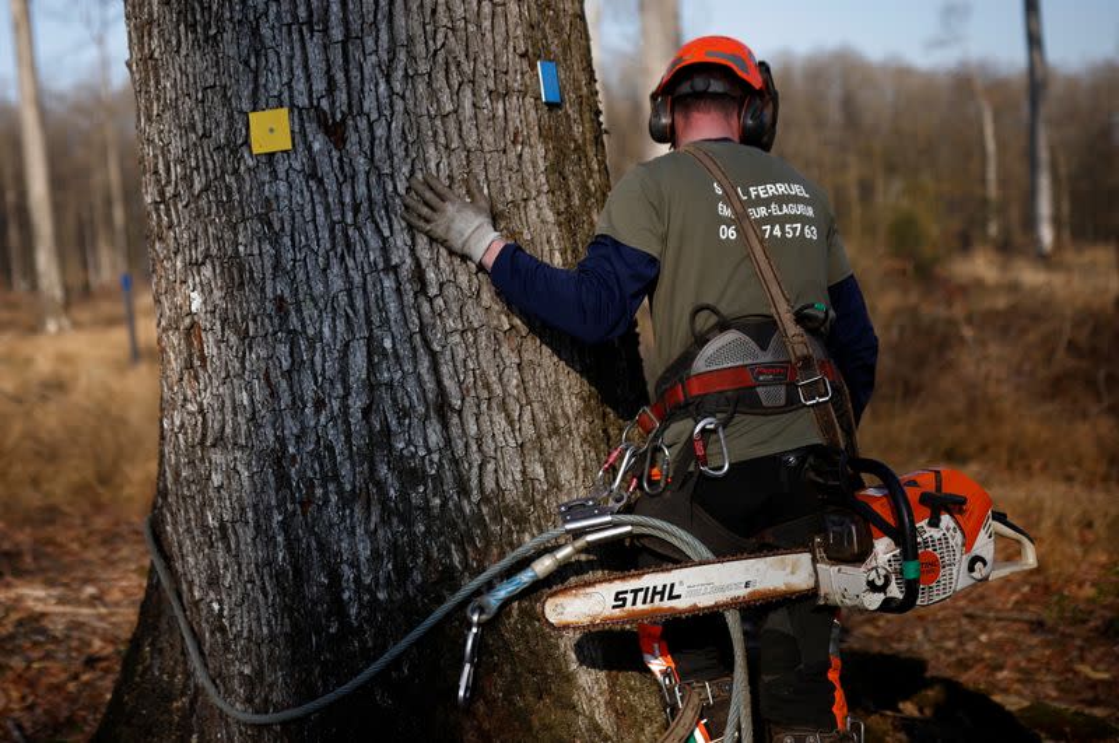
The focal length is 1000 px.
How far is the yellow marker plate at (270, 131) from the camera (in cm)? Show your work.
Edge pixels: (269, 108), (269, 154)
Actual size ≈ 11.5 cm
Size in the image = 154 - 108 = 46 px
Distance = focal length * actual size / size in the image = 1000 * 11.5 / 46 = 250.0 cm
